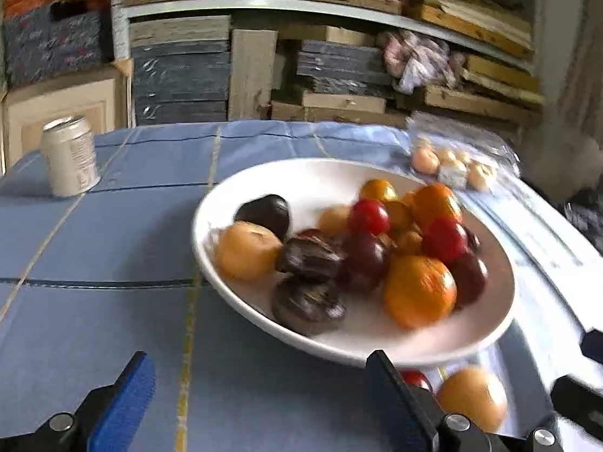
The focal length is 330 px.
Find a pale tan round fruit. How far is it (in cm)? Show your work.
Position in the image: (246, 252)
Endpoints: (237, 279), (256, 224)
Size in pixels = sqrt((256 - 237)^2 + (279 - 224)^2) = 58 px
Physical size ≈ 3.9 cm
Depth = focal length * physical size / size in pixels = 330 * 3.9 / 58 = 22.2 cm
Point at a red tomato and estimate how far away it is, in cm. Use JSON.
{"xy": [368, 216], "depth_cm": 21.9}
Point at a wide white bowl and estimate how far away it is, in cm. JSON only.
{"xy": [312, 184], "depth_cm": 33.2}
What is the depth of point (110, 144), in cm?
48.4
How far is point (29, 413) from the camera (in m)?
0.148
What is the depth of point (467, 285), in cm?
19.4
